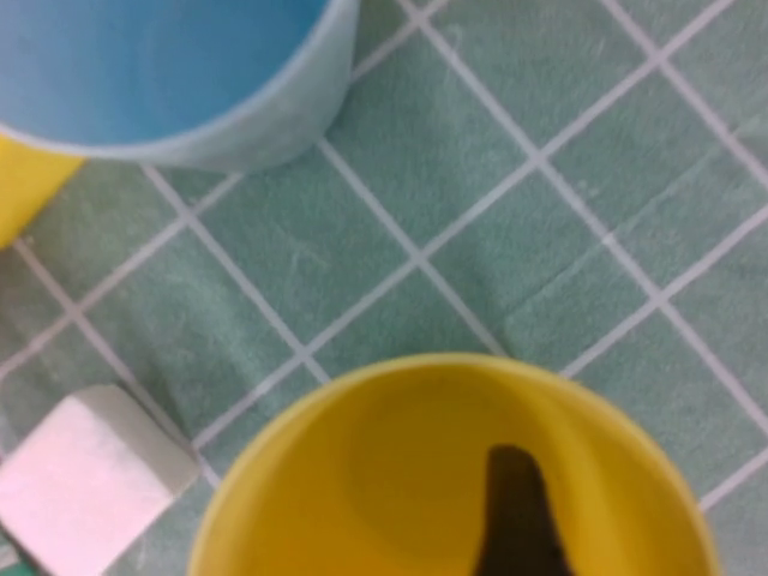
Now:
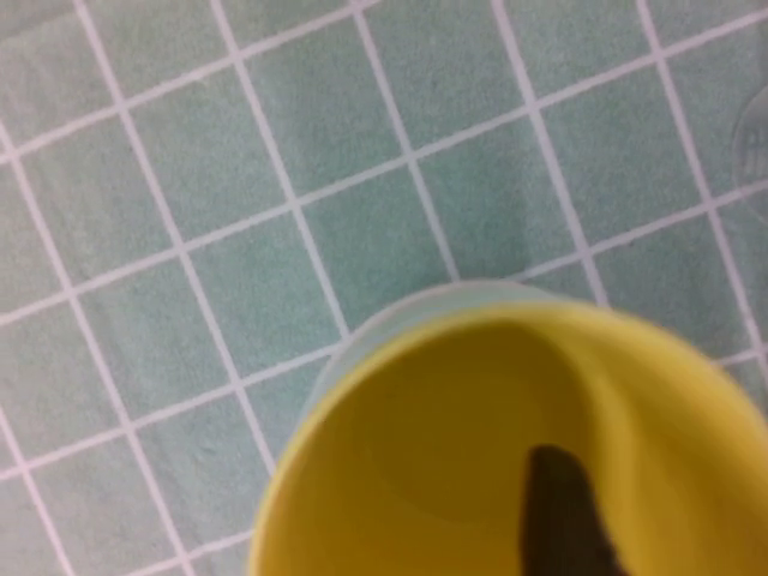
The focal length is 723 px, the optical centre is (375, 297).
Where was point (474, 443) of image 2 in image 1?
out of view
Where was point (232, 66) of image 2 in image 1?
out of view
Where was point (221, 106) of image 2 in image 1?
out of view
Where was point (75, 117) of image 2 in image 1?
out of view
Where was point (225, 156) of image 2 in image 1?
out of view
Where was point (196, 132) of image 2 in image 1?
out of view
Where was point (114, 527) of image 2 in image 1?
out of view
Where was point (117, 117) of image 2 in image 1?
out of view
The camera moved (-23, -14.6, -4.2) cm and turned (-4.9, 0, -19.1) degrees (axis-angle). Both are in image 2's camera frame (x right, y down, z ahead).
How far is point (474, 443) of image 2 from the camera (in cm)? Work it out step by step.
In image 1: out of view, so can't triangulate
Depth by eye ≈ 24.4 cm
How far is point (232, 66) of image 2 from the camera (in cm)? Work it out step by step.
In image 1: out of view, so can't triangulate
Depth by eye ≈ 24.3 cm
